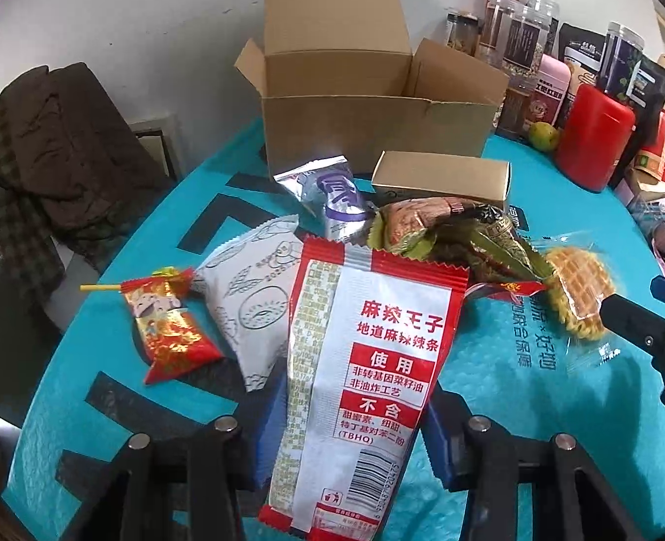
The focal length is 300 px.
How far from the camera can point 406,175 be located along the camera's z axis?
0.206m

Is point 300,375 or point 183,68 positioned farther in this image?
point 183,68

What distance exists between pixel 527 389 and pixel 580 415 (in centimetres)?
5.0

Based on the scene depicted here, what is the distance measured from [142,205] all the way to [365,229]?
696 millimetres

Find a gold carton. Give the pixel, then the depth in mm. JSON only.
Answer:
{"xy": [442, 178], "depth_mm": 191}

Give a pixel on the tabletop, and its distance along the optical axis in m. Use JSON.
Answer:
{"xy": [522, 391], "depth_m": 0.150}

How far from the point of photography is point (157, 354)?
5.60 inches

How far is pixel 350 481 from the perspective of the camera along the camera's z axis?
0.083m

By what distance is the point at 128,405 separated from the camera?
0.138 meters

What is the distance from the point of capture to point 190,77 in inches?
23.37

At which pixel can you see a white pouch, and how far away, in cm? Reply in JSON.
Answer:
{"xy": [251, 303], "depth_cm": 15.5}

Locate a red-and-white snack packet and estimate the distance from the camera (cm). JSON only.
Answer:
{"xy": [364, 372], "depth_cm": 9.3}

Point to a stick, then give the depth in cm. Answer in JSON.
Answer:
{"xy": [101, 287], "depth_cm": 16.8}

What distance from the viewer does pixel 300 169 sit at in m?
0.246

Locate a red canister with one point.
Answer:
(594, 143)

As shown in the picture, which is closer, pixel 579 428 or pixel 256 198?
pixel 579 428

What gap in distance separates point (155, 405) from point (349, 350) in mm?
129

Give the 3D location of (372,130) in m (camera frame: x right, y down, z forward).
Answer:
(0.034, -0.126, 0.248)

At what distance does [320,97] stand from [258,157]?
0.381ft

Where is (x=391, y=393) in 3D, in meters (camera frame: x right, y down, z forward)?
(0.019, 0.039, 0.090)

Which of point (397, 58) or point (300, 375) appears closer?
point (300, 375)

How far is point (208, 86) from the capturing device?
61.5 cm

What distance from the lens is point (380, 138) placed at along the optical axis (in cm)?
25.6
